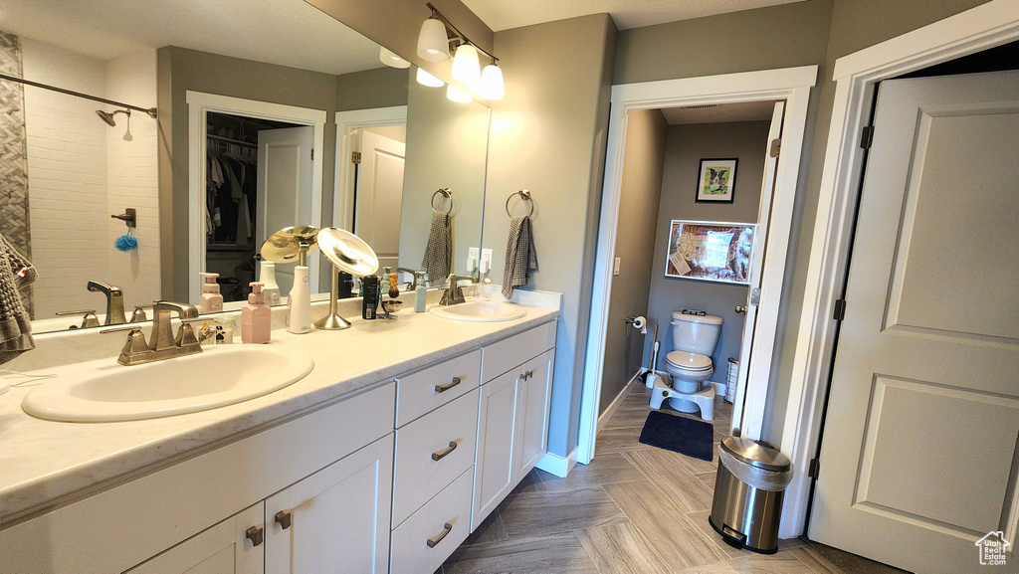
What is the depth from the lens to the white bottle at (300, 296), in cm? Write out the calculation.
Edges: (299, 265), (298, 334)
Real size across the line of sight ≈ 22.7 cm
Apparent size = √((299 − 298)² + (334 − 265)²) = 69 px
Focal length ≈ 420 px
Depth = focal length × real size ÷ apparent size = 420 × 22.7 ÷ 69 = 138.2 cm
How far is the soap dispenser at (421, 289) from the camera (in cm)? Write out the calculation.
Edges: (421, 271), (420, 313)
Real size across the line of sight ≈ 19.4 cm
Apparent size = √((421 − 420)² + (313 − 271)²) = 42 px
Depth = focal length × real size ÷ apparent size = 420 × 19.4 ÷ 42 = 194.0 cm
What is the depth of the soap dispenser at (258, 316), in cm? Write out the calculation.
Edges: (256, 281), (256, 343)
Real size across the line of sight ≈ 18.5 cm
Apparent size = 343 − 281 = 62 px
Depth = focal length × real size ÷ apparent size = 420 × 18.5 ÷ 62 = 125.3 cm
